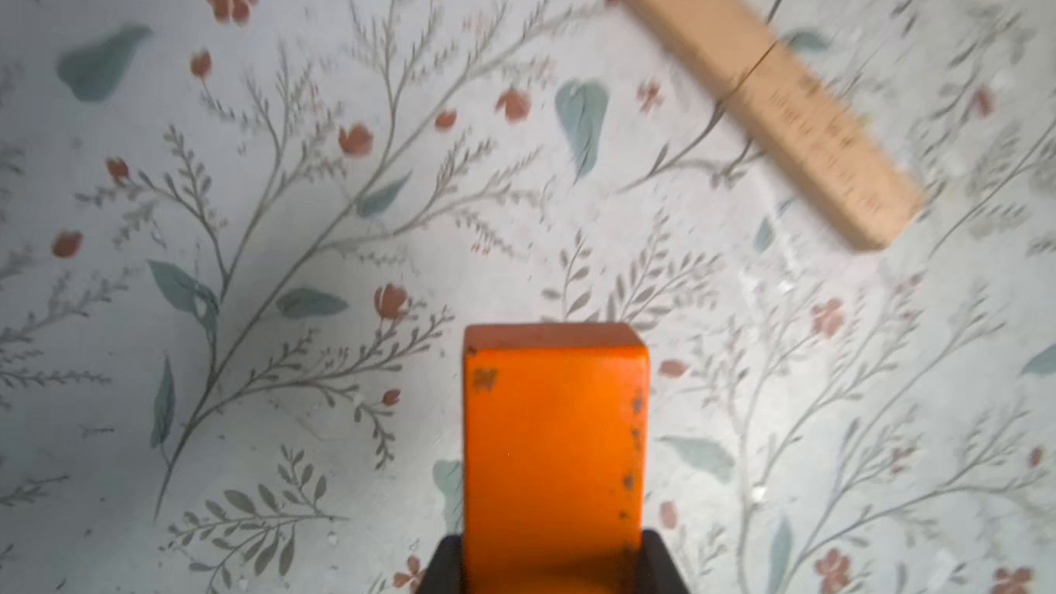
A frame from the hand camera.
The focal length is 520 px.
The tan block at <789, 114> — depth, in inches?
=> Roughly 7.0 in.
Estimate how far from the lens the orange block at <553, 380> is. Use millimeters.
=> I'd estimate 66 mm.
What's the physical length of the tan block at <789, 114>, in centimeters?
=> Approximately 7.3 cm.
